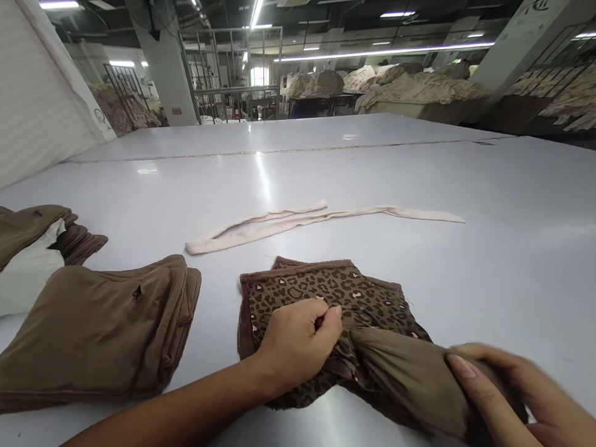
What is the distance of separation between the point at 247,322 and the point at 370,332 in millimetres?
160

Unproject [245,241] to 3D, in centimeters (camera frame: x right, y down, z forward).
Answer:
(-12.0, 5.6, 43.4)

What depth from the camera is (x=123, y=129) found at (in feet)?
9.101

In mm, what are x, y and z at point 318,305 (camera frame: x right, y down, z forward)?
(19, 120, 231)

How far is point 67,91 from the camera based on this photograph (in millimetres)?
753

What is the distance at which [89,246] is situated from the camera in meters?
0.326

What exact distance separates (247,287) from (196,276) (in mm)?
96

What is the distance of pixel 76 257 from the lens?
0.302m

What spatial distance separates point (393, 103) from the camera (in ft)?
12.571

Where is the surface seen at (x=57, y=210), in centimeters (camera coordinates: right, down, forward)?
(-46.0, -3.4, 26.3)

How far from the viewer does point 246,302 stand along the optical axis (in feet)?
1.009

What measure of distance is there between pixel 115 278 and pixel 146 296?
0.342ft

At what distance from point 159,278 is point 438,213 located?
672 millimetres

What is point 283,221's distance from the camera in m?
0.500

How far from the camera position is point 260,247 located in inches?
70.82

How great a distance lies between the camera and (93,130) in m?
1.013
